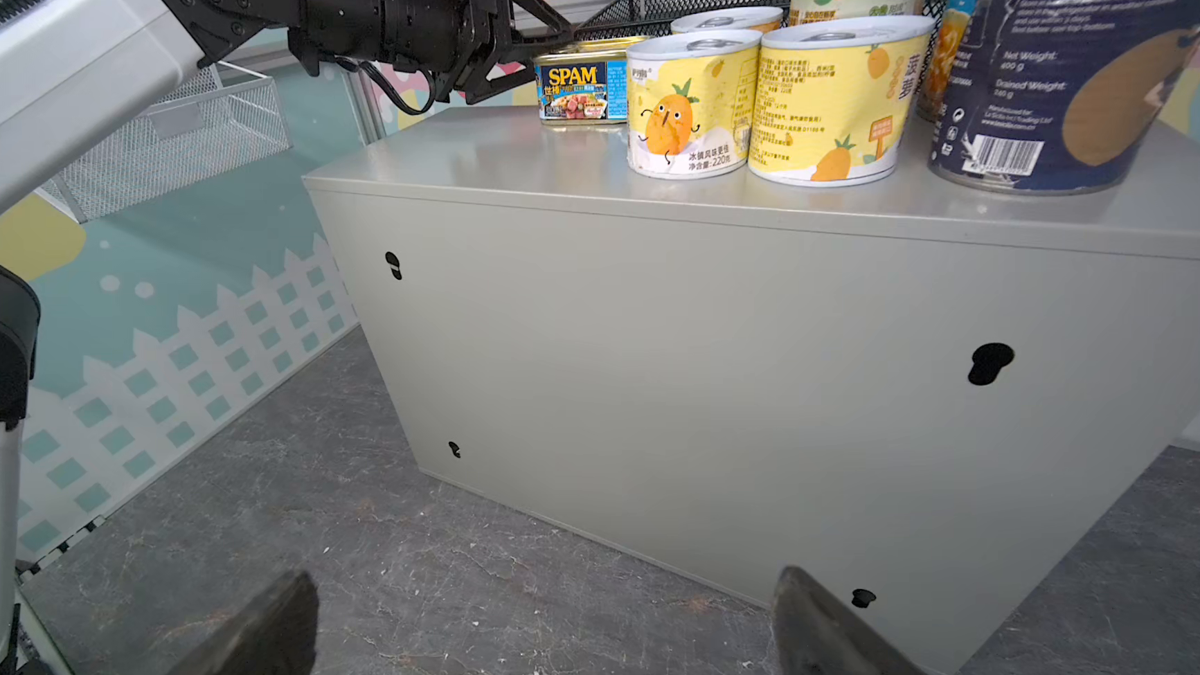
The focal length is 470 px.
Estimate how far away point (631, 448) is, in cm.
37.9
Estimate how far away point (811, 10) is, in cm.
28.5
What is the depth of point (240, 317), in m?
0.77
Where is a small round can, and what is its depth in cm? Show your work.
Position in the image: (691, 70)
Edges: (630, 105), (752, 103)
Span in pixels = sqrt((752 - 630)**2 + (105 - 103)**2) = 122 px
True span ~ 6.8 cm
Depth = focal length * true span / span in pixels = 470 * 6.8 / 122 = 26.2 cm
